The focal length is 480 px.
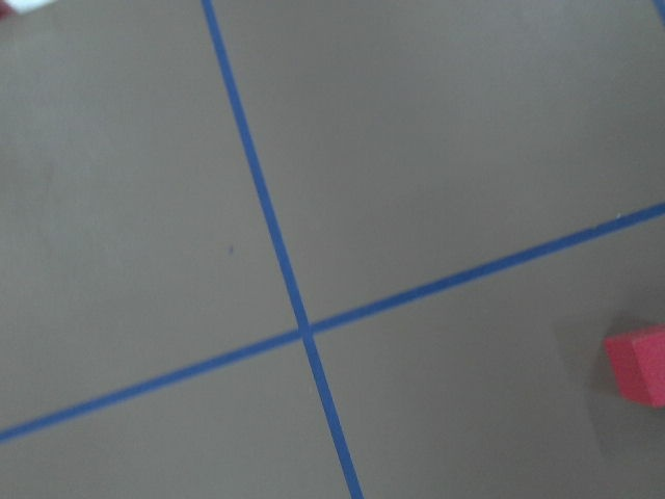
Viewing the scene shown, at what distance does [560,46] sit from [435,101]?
0.13 m

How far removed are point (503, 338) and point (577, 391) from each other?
74 millimetres

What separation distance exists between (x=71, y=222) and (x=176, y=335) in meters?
0.16

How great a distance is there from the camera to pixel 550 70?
0.47m

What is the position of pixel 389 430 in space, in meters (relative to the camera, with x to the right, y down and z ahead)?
(0.049, 0.156, 0.420)

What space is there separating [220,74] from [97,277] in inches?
9.45

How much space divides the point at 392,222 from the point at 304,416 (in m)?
0.19

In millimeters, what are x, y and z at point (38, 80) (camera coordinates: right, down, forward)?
(-319, -186, 522)

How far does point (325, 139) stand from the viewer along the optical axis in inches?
18.76

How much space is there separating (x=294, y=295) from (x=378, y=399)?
0.12m

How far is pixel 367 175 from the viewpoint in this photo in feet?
1.53

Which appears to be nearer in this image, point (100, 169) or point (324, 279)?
point (324, 279)

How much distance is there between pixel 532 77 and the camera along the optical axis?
467mm

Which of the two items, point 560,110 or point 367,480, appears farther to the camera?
point 560,110

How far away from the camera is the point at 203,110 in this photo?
0.50 m

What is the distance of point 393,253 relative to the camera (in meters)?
0.45

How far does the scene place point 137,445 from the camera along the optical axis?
439 mm

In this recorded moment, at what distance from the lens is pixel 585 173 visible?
1.460ft

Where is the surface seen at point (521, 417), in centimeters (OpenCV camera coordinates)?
(16.1, 14.1, 41.1)

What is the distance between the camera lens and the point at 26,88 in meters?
0.52

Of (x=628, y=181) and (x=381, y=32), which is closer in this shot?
(x=628, y=181)
